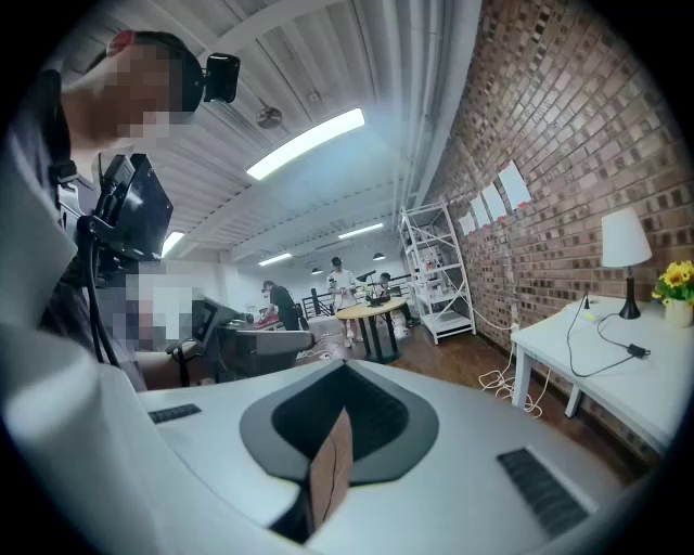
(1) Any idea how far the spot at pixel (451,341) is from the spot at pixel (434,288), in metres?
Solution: 0.766 m
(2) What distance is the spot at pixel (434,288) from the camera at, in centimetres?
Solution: 211.6 cm
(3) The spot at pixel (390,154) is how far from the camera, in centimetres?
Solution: 222.9 cm
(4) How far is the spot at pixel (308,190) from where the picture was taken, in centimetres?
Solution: 278.1 cm
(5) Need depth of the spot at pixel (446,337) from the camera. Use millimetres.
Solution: 2038 mm
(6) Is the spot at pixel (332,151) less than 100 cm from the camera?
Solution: no
